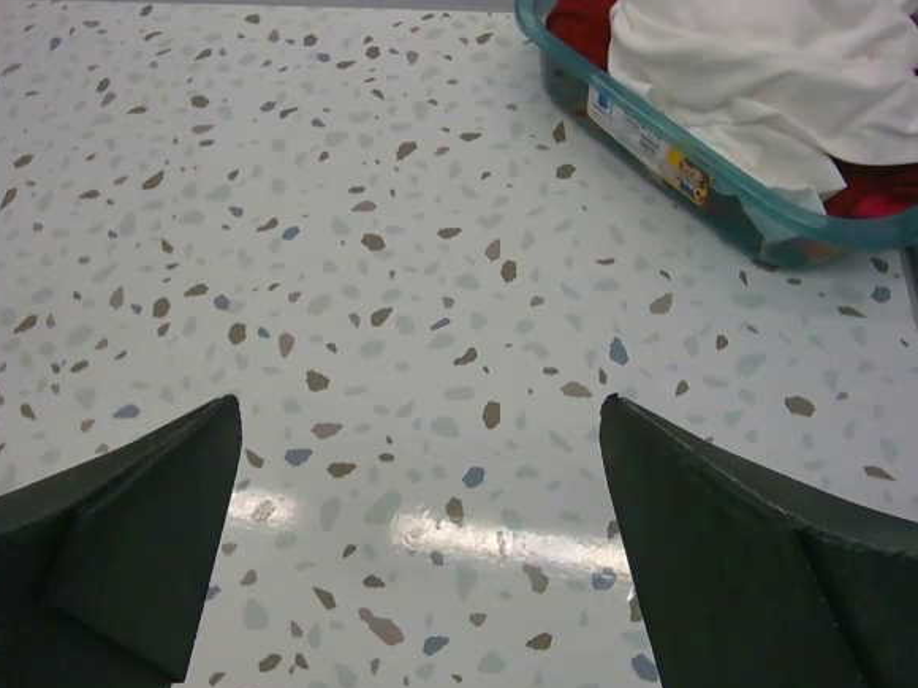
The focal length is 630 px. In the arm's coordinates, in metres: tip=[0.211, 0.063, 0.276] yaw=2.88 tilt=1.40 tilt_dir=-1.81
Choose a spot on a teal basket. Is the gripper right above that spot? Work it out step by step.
Teal basket: pixel (782, 234)
Where the gripper would land: (457, 586)
Error right in the picture: about 0.232 m
Error up in the picture: about 0.220 m
Picture right, in the arm's axes = (cos(yaw), sin(yaw)) = (cos(2.88), sin(2.88)) = (-0.966, 0.259)
Picture up, in the arm's axes = (-sin(yaw), cos(yaw)) = (-0.259, -0.966)
Move = error right * picture right + error up * picture up = 0.232 * (-0.966, 0.259) + 0.220 * (-0.259, -0.966) = (-0.281, -0.152) m
Goal = tip + move = (0.211, 0.063) + (-0.281, -0.152) = (-0.070, -0.089) m
Distance to move = sqrt((-0.281)^2 + (-0.152)^2) = 0.319 m
Lined up (within 0.02 m)? 0.319 >= 0.02, so no
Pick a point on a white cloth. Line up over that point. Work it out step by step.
White cloth: pixel (779, 52)
Where the gripper would land: (457, 586)
Error right in the picture: about 0.214 m
Error up in the picture: about 0.293 m
Picture right, in the arm's axes = (cos(yaw), sin(yaw)) = (cos(2.88), sin(2.88)) = (-0.966, 0.259)
Picture up, in the arm's axes = (-sin(yaw), cos(yaw)) = (-0.259, -0.966)
Move = error right * picture right + error up * picture up = 0.214 * (-0.966, 0.259) + 0.293 * (-0.259, -0.966) = (-0.283, -0.228) m
Goal = tip + move = (0.211, 0.063) + (-0.283, -0.228) = (-0.072, -0.165) m
Distance to move = sqrt((-0.283)^2 + (-0.228)^2) = 0.363 m
Lined up to begin with (within 0.02 m)? 0.363 >= 0.02, so no
